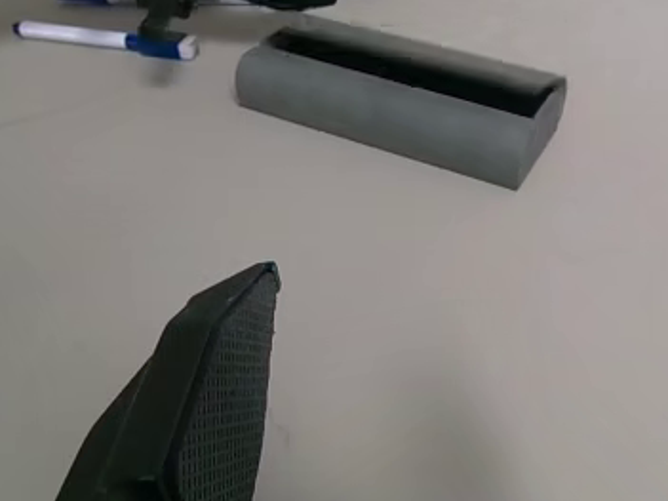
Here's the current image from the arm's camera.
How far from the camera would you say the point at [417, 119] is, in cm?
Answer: 34.4cm
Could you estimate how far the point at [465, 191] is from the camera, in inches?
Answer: 13.1in
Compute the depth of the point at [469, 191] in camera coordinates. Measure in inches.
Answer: 13.1in
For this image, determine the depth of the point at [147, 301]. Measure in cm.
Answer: 29.0cm
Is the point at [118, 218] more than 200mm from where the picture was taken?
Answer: Yes
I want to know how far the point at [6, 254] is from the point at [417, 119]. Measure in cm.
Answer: 18.1cm
